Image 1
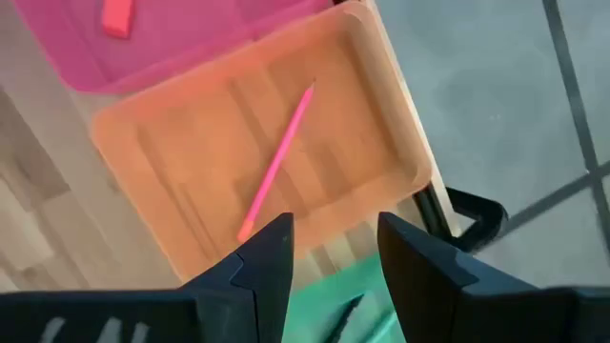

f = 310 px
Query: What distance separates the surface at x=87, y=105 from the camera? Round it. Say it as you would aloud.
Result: twenty-nine centimetres
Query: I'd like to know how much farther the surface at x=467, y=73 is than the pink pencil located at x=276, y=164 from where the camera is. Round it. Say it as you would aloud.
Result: one hundred centimetres
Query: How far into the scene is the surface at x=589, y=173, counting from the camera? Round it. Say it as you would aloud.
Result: one hundred fifty-six centimetres
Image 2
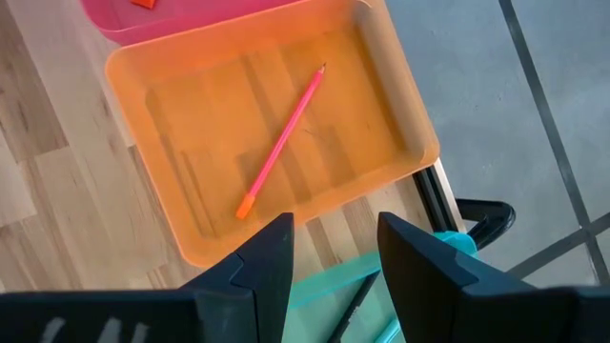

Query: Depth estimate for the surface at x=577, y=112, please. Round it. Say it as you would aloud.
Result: one hundred sixty centimetres
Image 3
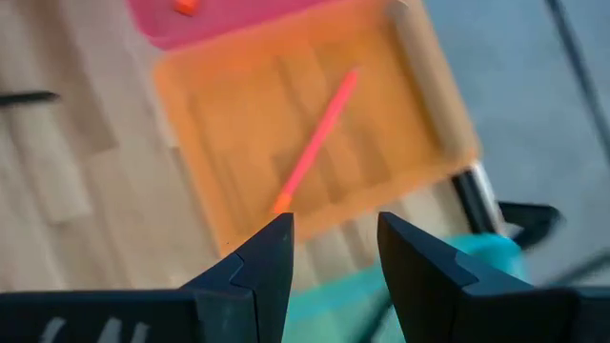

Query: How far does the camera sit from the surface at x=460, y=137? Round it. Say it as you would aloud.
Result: thirty-one centimetres
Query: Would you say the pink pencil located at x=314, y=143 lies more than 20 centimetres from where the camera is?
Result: yes
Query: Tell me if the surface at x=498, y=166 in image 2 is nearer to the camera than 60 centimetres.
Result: no
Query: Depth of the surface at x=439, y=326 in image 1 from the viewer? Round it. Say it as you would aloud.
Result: seven centimetres
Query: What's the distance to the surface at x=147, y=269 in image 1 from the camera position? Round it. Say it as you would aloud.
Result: thirty-two centimetres
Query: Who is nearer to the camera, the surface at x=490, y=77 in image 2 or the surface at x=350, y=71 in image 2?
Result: the surface at x=350, y=71 in image 2
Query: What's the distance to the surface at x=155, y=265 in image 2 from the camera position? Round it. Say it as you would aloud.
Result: thirty centimetres
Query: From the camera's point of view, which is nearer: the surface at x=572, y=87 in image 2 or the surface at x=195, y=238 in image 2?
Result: the surface at x=195, y=238 in image 2
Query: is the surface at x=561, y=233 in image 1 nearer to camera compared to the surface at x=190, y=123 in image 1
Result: no
